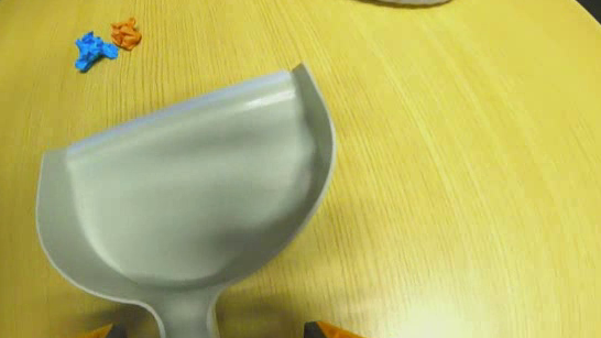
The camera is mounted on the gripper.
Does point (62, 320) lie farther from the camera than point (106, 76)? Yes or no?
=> no
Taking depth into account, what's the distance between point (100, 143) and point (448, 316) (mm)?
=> 278
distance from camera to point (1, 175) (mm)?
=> 240
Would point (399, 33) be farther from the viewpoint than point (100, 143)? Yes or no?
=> yes
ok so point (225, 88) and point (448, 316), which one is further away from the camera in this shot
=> point (225, 88)
